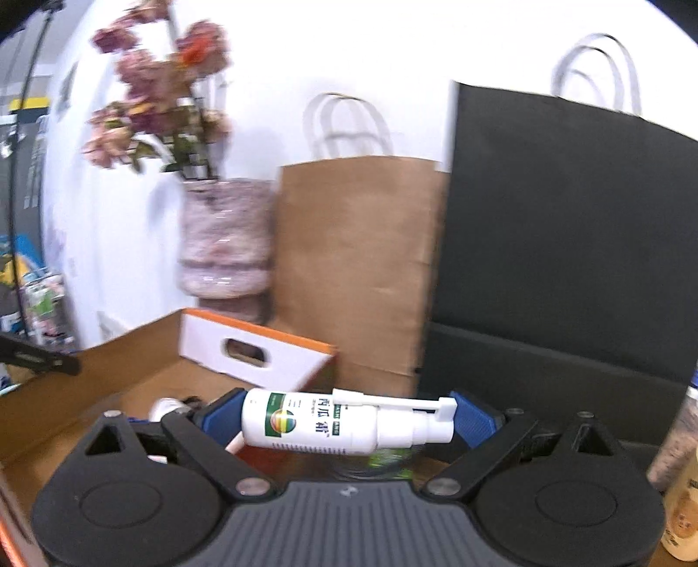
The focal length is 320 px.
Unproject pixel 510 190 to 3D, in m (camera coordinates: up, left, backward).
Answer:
(0.093, -0.120, -0.210)

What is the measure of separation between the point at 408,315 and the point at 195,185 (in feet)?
0.946

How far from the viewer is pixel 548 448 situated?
3.03 inches

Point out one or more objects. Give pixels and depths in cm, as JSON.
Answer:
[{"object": "white spray bottle", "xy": [321, 424], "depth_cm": 12.1}]

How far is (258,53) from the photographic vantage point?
393 mm

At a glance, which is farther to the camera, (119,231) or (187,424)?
(119,231)

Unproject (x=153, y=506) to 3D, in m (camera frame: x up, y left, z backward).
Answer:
(-0.035, 0.036, -0.043)

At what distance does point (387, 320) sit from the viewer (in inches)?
12.85

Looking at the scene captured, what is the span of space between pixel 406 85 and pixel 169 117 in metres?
0.281

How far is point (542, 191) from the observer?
7.83 inches

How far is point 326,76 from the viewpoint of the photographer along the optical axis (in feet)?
1.174

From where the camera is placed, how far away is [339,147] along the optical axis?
38.2 centimetres

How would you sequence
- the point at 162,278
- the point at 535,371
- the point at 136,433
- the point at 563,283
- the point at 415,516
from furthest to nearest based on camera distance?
1. the point at 162,278
2. the point at 535,371
3. the point at 563,283
4. the point at 136,433
5. the point at 415,516

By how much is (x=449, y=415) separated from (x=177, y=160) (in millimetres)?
443

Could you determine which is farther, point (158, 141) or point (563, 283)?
point (158, 141)

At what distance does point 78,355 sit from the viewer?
0.252 meters

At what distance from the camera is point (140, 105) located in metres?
0.245

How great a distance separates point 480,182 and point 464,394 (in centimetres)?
17.1
